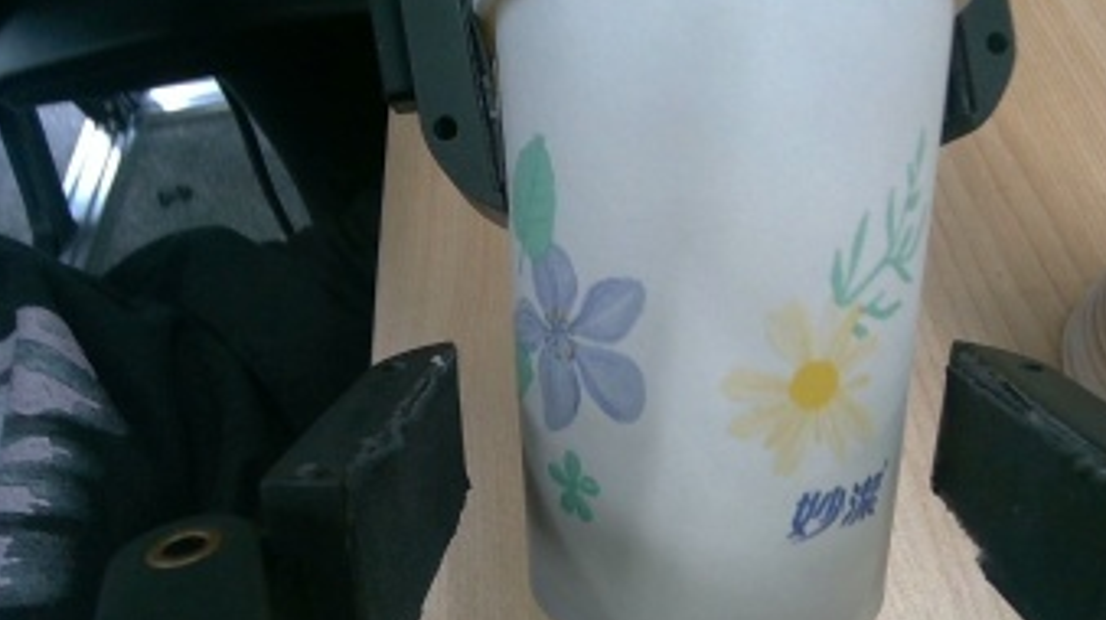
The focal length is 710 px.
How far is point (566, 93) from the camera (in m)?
0.082
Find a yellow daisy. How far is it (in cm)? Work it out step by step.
Location: (804, 412)
Opposite edges: (797, 305), (797, 465)
Size in the image = 465 - 305 = 160 px
Physical size: about 2.0 cm
Depth = focal length * physical size / size in the image = 710 * 2.0 / 160 = 8.9 cm
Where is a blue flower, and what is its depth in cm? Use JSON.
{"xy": [559, 334], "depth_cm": 9.0}
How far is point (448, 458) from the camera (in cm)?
9.1
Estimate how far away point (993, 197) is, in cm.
24.6
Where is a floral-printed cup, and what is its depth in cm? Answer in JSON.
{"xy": [722, 79], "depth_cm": 7.8}
